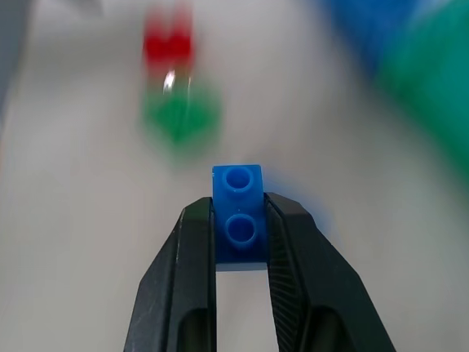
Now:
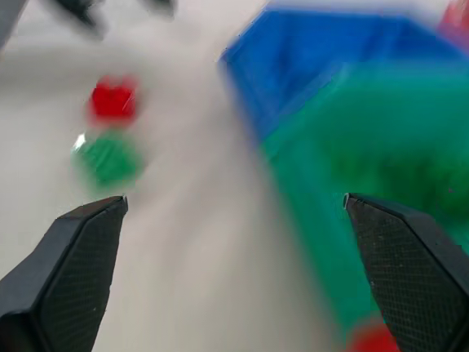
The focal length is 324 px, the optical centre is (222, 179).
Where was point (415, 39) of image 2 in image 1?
out of view
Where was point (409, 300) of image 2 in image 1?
on the gripper
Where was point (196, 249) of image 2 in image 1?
hidden
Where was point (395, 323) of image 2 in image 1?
on the gripper
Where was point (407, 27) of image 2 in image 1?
out of view
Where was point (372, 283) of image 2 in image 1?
on the gripper
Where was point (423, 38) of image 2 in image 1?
out of view
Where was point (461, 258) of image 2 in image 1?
on the gripper
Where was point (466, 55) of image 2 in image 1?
out of view
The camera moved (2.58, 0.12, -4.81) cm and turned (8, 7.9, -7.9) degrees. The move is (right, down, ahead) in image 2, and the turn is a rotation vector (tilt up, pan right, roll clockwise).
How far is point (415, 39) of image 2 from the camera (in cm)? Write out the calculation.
In image 1: out of view, so can't triangulate
Depth by eye: about 28.3 cm
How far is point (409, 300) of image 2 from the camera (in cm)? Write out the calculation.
In image 1: it moves with the camera, so can't triangulate
Depth by eye: about 7.0 cm
